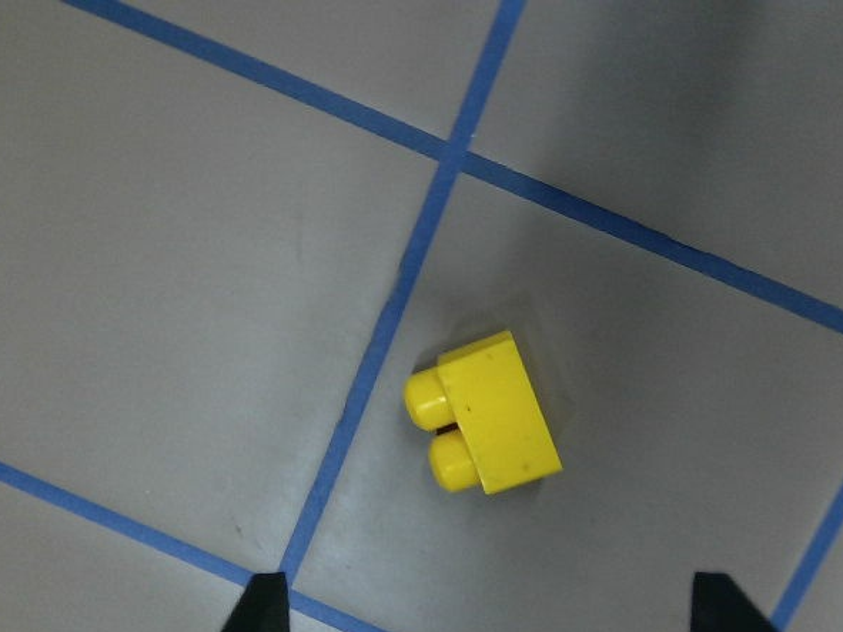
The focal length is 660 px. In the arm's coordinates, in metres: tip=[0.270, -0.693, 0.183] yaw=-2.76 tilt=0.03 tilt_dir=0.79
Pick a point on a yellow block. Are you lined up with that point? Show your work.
Yellow block: at (498, 445)
Where the gripper would land: (481, 435)
Gap right in the image: about 0.007 m
Gap up in the image: about -0.005 m
Image right, in the arm's axes = (cos(yaw), sin(yaw)) = (cos(-2.76), sin(-2.76)) = (-0.928, -0.372)
Image up, in the arm's axes = (-sin(yaw), cos(yaw)) = (0.372, -0.928)
Move = gap right * image right + gap up * image up = 0.007 * (-0.928, -0.372) + (-0.005) * (0.372, -0.928) = (-0.008, 0.002) m
New position = tip + move = (0.270, -0.693) + (-0.008, 0.002) = (0.262, -0.691) m
Length of the move = sqrt((-0.008)^2 + 0.002^2) = 0.008 m
Lined up (within 0.02 m)? 0.008 < 0.02, so yes
